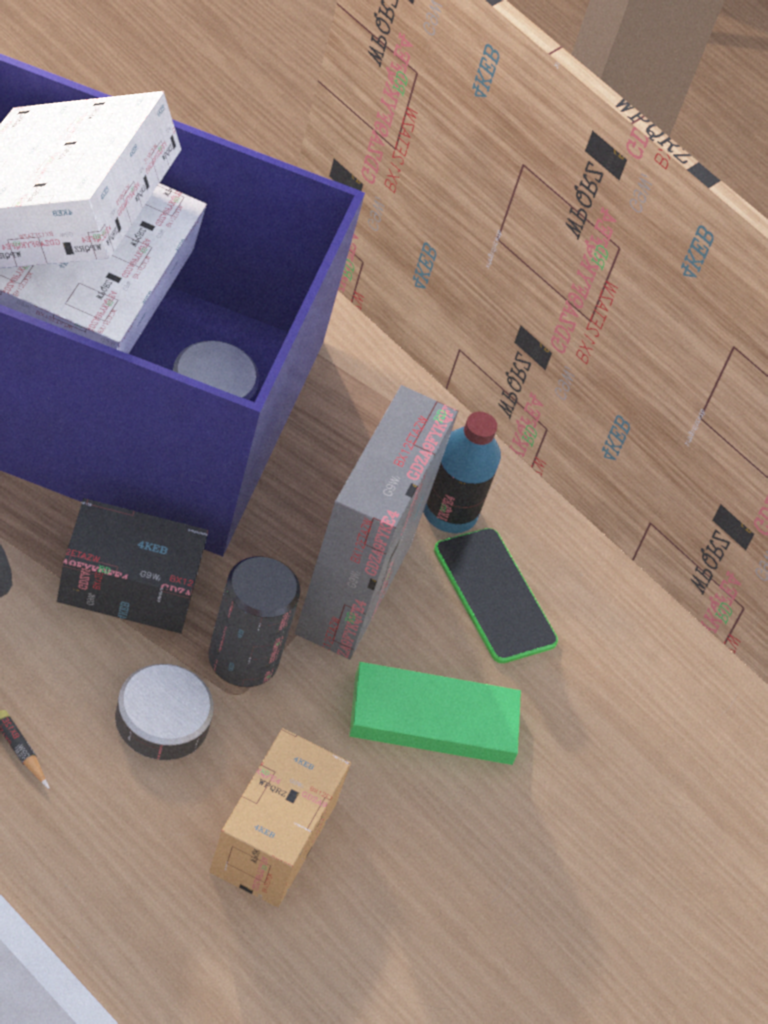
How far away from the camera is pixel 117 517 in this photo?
234.2cm

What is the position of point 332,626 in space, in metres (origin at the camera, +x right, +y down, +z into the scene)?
(-0.047, 0.105, 2.351)

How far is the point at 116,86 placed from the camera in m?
4.008

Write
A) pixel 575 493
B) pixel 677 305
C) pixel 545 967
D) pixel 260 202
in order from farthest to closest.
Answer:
pixel 575 493, pixel 677 305, pixel 260 202, pixel 545 967

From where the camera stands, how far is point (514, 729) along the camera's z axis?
2342mm

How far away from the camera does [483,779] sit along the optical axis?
7.641 ft

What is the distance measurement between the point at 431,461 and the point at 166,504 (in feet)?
0.901

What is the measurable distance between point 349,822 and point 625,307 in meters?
0.765

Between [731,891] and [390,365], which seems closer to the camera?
[731,891]

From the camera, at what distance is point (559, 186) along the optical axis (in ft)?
9.046

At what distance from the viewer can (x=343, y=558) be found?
227.2cm

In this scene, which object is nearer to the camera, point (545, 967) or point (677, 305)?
point (545, 967)

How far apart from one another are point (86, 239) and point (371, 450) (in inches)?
12.35

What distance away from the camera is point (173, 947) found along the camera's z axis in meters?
2.166

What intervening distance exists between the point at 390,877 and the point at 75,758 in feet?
0.974

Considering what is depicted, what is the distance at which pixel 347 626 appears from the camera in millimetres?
2342

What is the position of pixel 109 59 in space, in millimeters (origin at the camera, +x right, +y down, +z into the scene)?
(-434, -715, 4041)
